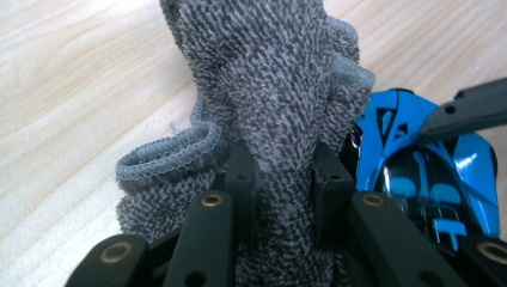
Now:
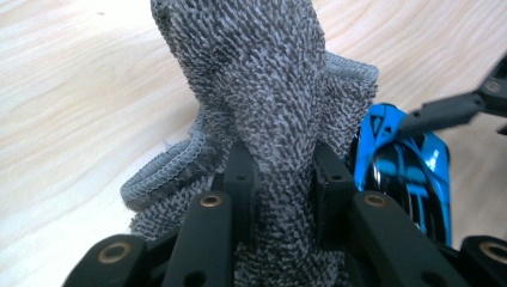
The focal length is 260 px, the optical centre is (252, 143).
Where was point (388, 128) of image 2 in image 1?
[402, 126]
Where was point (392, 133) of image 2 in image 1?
[410, 134]
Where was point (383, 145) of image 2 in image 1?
[396, 151]
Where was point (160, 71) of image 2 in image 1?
[82, 64]
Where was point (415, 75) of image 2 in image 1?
[439, 44]
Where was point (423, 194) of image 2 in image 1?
[459, 225]
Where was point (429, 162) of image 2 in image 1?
[466, 172]
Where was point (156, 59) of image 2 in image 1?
[75, 48]
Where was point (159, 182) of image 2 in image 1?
moved
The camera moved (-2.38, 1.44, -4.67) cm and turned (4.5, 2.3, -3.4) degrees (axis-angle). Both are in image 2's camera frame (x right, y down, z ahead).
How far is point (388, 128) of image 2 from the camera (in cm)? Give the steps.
Match in image 1: (402, 126)
Lens distortion: small
Without the rotation = (402, 126) rotated by (-4.5, -2.3, 3.4) degrees = (388, 155)
Shift in y = 155 − 128 = 27 px
Pixels from centre = 155 − 143 = 12 px
Depth = (focal length × move down − pixels from centre × move ahead) / shift = (260 × 1.44 − 12 × (-4.67)) / 27 = (374.4 − (-56.04)) / 27 = 430.44 / 27 = 15.9 cm
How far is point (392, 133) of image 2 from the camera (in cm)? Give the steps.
Match in image 1: (410, 134)
Lens distortion: small
Without the rotation = (410, 134) rotated by (-4.5, -2.3, 3.4) degrees = (396, 163)
Shift in y = 163 − 133 = 30 px
Pixels from centre = 163 − 143 = 20 px
Depth = (focal length × move down − pixels from centre × move ahead) / shift = (260 × 1.44 − 20 × (-4.67)) / 30 = (374.4 − (-93.4)) / 30 = 467.8 / 30 = 15.6 cm
